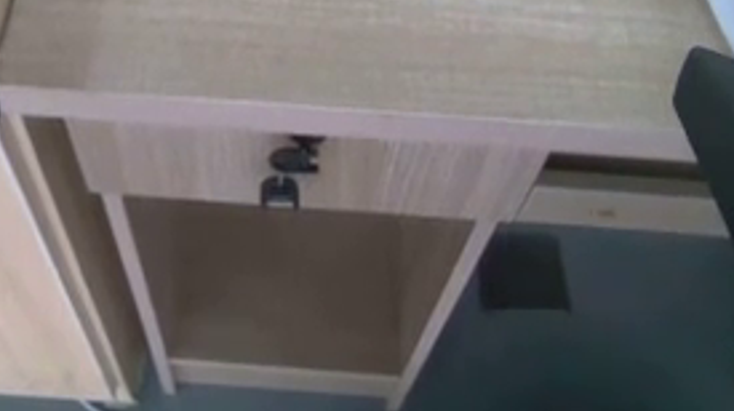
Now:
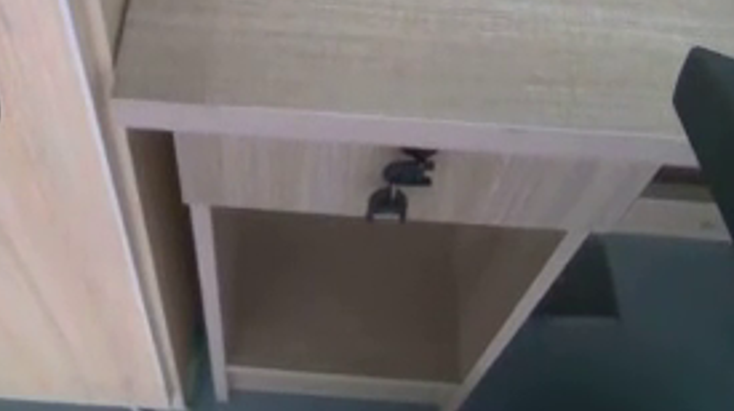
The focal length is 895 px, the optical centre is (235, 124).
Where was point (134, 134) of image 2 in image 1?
[29, 122]
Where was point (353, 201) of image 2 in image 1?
[248, 189]
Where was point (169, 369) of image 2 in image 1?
[108, 361]
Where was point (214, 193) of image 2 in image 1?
[117, 182]
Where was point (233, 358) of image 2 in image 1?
[175, 351]
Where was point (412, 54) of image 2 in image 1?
[296, 41]
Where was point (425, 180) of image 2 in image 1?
[312, 167]
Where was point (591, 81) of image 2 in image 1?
[473, 68]
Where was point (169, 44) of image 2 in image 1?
[55, 31]
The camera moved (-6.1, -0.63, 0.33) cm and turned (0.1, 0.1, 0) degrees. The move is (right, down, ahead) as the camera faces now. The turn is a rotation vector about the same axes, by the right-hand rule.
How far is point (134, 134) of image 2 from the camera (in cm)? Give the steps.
Match in image 1: (29, 122)
Lens distortion: small
Corrected for the turn = (29, 122) rotated by (-0.1, -0.1, 0) degrees = (27, 124)
Shift in x = 27 - 134 = -107 px
Pixels from centre = 27 - 235 = -208 px
Depth = (focal length × move right - pixels from centre × move ahead) / shift = (895 × (-6.1) - (-208) × 0.33) / (-107) = (-5459.5 - (-68.64)) / (-107) = -5390.86 / (-107) = 50.4 cm
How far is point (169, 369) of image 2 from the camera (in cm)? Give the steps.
Match in image 1: (108, 361)
Lens distortion: small
Corrected for the turn = (108, 361) rotated by (-0.1, -0.1, 0) degrees = (106, 363)
Shift in x = 106 - 169 = -63 px
Pixels from centre = 106 - 235 = -129 px
Depth = (focal length × move right - pixels from centre × move ahead) / shift = (895 × (-6.1) - (-129) × 0.33) / (-63) = (-5459.5 - (-42.57)) / (-63) = -5416.93 / (-63) = 86.0 cm
